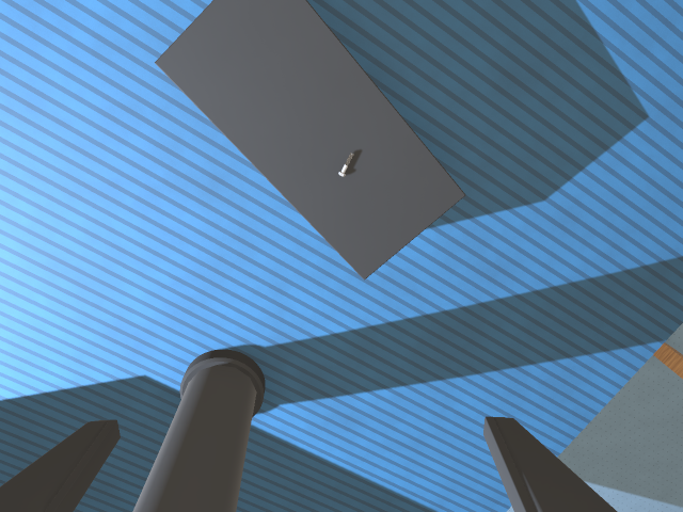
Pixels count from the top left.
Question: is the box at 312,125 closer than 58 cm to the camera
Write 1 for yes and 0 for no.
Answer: 1

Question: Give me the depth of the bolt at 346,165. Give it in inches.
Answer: 14.9 in

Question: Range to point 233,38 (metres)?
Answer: 0.348 m

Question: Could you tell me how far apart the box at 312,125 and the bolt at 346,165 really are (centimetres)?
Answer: 4.0 cm

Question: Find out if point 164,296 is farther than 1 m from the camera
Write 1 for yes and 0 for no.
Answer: 0

